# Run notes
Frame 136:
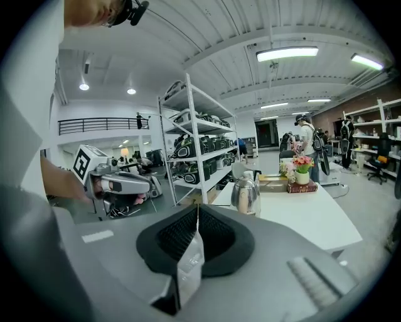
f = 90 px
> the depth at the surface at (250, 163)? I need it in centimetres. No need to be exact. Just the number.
416
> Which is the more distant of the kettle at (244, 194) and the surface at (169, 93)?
surface at (169, 93)
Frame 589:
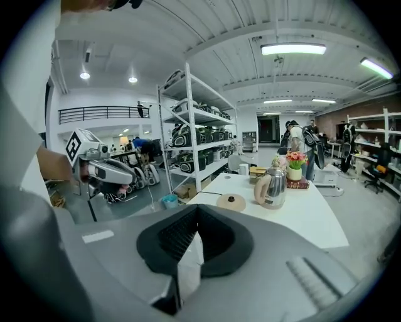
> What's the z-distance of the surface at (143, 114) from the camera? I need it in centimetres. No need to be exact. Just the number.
590
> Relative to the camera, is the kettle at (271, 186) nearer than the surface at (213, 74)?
Yes.
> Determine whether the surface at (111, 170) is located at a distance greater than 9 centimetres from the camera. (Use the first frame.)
Yes.
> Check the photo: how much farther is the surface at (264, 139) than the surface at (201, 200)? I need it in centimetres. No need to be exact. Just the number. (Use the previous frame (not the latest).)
411
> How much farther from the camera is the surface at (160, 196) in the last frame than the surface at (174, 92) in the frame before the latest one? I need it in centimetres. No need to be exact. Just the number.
38
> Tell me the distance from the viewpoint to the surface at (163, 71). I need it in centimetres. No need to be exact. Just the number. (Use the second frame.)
253
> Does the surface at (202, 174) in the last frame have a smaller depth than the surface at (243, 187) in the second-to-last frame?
No.
